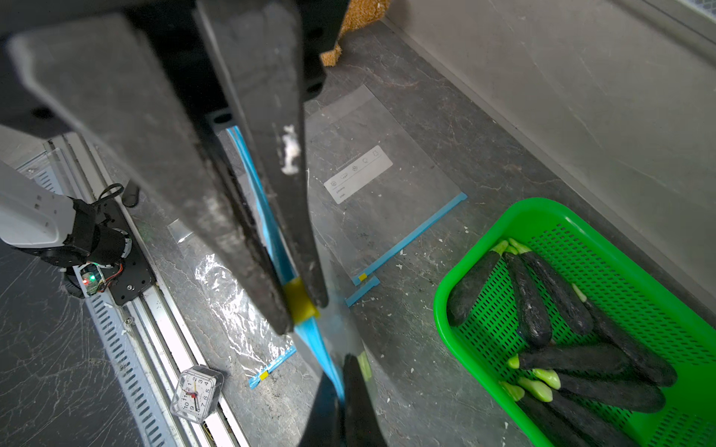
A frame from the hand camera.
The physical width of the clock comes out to 6.8 cm.
